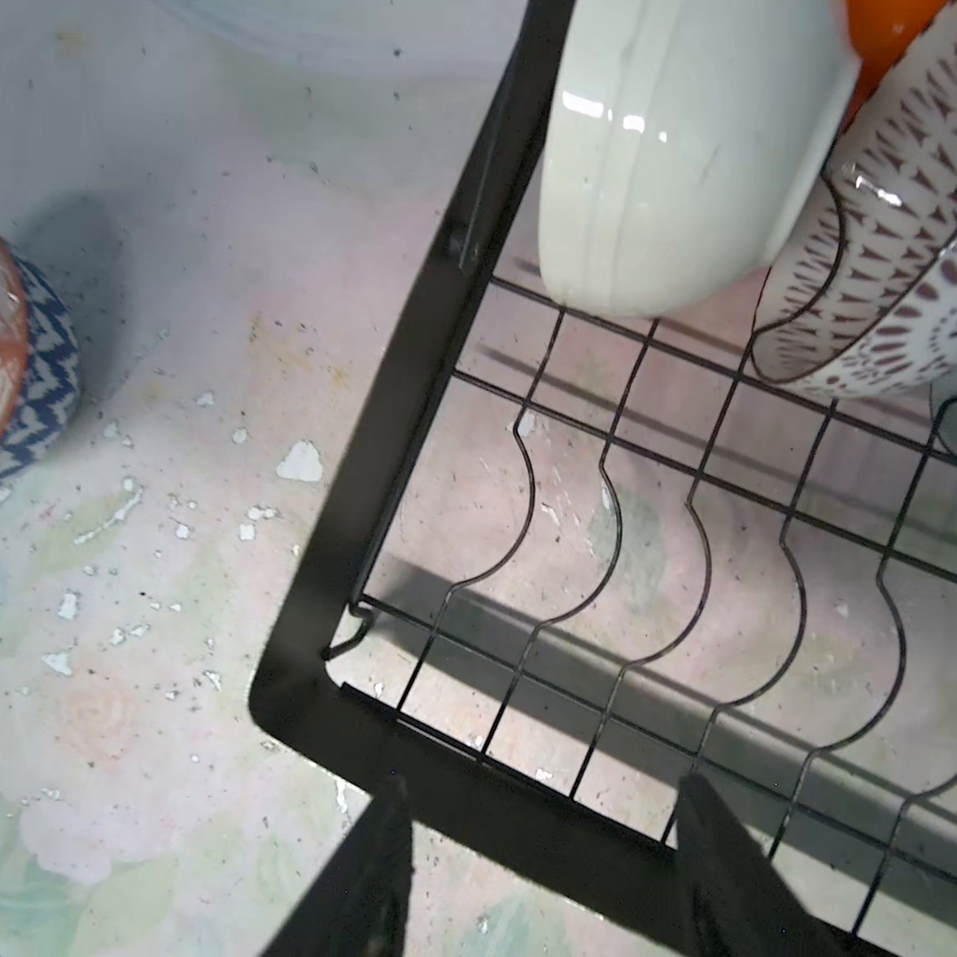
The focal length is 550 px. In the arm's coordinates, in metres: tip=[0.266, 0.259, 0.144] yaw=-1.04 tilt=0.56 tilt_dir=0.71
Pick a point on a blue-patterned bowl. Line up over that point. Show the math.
Blue-patterned bowl: pixel (48, 395)
Going straight down, the gripper lands at: (568, 648)
Error right in the picture ~ -0.202 m
Error up in the picture ~ 0.092 m
Picture right, in the arm's axes = (cos(yaw), sin(yaw)) = (cos(-1.04), sin(-1.04)) = (0.506, -0.862)
Picture up, in the arm's axes = (-sin(yaw), cos(yaw)) = (0.862, 0.506)
Move = error right * picture right + error up * picture up = -0.202 * (0.506, -0.862) + 0.092 * (0.862, 0.506) = (-0.023, 0.221) m
Target = tip + move = (0.266, 0.259) + (-0.023, 0.221) = (0.243, 0.480) m
Distance to move = sqrt((-0.023)**2 + 0.221**2) = 0.222 m
Lined up before moving (within 0.02 m)? 0.222 >= 0.02, so no
